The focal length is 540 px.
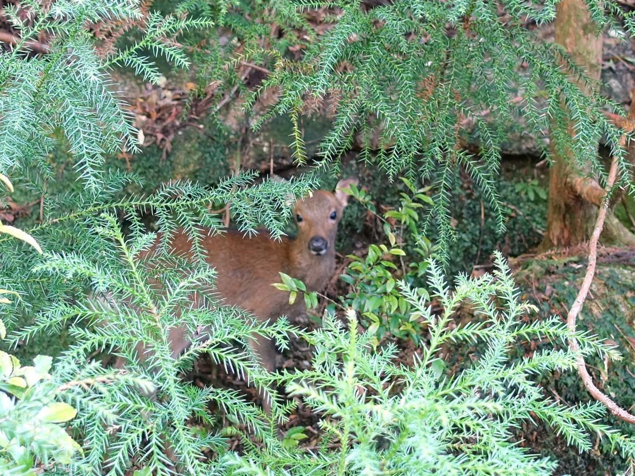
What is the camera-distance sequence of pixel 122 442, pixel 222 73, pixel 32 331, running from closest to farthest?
pixel 122 442 < pixel 32 331 < pixel 222 73

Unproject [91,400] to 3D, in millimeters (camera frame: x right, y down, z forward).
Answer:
(-730, 526, 1750)

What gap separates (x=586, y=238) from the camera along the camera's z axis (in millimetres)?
4184

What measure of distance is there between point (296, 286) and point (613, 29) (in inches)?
102

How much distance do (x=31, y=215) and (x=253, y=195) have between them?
9.84ft

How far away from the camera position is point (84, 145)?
90.4 inches

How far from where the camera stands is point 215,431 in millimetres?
4371

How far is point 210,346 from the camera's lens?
212cm

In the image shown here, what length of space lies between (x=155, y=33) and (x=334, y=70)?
3.48 feet

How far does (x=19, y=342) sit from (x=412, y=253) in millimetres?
3543

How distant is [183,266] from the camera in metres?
2.76

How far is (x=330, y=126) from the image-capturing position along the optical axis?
520cm

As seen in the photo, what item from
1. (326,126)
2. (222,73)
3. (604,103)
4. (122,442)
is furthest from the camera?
(326,126)

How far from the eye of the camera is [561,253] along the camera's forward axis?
425 cm

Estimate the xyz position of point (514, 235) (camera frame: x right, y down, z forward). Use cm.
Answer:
(187, -2, 514)

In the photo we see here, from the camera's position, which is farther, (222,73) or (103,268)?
(222,73)

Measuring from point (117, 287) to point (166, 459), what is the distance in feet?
2.34

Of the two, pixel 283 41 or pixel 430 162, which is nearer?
pixel 430 162

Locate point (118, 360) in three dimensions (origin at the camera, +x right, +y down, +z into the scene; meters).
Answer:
(-1.59, 0.98, 4.34)

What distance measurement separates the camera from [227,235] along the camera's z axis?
4.67 m

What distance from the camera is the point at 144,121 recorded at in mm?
5023

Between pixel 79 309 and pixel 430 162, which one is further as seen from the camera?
pixel 430 162

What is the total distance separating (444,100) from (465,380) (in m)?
1.78
